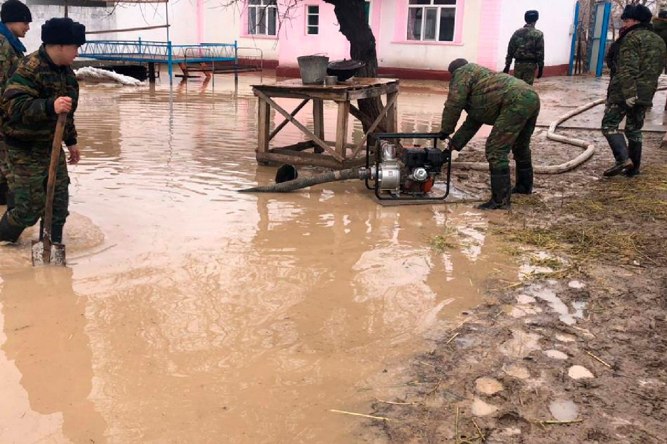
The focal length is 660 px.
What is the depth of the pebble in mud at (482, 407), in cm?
318.2
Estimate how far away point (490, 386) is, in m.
3.38
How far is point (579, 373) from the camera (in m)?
3.51
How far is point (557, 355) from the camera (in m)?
3.71
